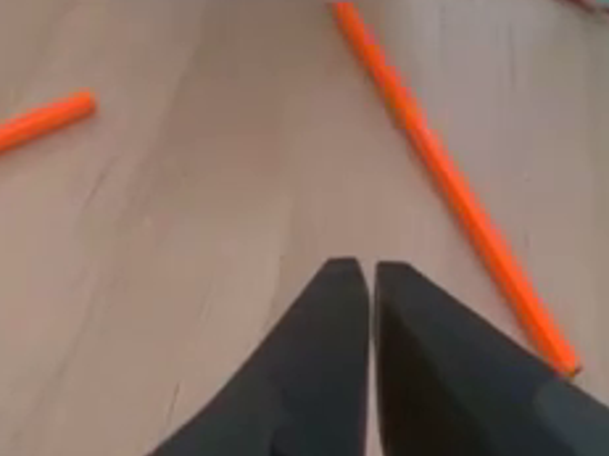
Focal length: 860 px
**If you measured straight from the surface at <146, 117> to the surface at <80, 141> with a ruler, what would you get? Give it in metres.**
Around 0.023 m

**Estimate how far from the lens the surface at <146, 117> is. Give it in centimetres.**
Around 27.7 cm

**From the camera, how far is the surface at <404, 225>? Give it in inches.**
Around 10.3 in

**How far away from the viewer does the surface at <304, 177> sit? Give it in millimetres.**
Around 269 mm

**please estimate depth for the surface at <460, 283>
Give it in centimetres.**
Around 25.2 cm

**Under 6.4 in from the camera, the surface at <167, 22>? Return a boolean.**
False

